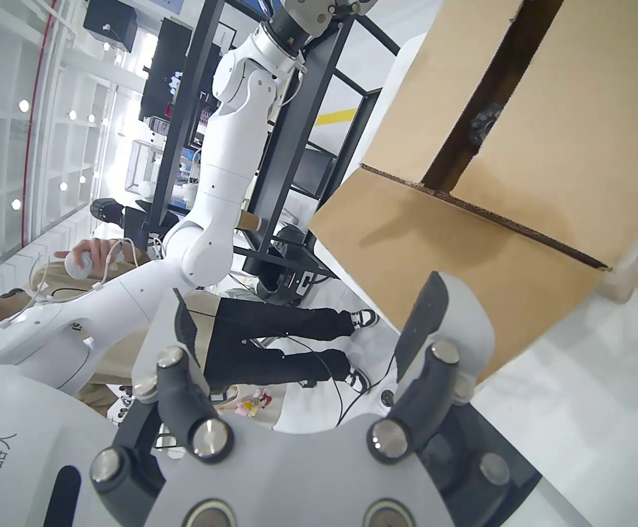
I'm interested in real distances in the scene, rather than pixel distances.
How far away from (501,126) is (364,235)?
0.164 meters

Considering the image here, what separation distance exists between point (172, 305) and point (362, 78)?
2.083m

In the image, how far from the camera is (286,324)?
1.123 meters

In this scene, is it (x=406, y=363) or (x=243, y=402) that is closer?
(x=406, y=363)

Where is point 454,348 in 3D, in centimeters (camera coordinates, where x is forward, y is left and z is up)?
(7.3, -4.4, -2.6)

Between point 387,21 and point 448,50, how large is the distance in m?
1.989

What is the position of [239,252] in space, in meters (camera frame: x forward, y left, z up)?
(0.852, 0.252, 0.037)

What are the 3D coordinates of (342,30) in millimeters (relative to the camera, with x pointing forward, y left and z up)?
(627, -88, 656)

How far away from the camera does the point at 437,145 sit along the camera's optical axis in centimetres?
25.3

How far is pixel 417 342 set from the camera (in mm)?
83

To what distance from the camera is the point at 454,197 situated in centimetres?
22.0

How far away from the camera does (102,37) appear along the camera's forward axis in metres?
2.306

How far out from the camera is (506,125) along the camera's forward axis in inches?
7.44

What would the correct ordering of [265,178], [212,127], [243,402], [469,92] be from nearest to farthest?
1. [469,92]
2. [212,127]
3. [265,178]
4. [243,402]

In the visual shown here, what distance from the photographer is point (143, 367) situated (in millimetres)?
81

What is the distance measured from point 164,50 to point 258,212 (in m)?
2.809

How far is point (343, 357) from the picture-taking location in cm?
119.5

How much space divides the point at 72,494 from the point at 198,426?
0.253 m

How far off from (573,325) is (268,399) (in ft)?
4.687

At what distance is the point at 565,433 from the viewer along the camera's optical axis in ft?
0.755

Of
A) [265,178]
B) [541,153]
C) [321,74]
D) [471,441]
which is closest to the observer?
[471,441]

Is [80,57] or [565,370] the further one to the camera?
[80,57]

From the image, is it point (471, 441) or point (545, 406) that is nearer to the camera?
point (471, 441)
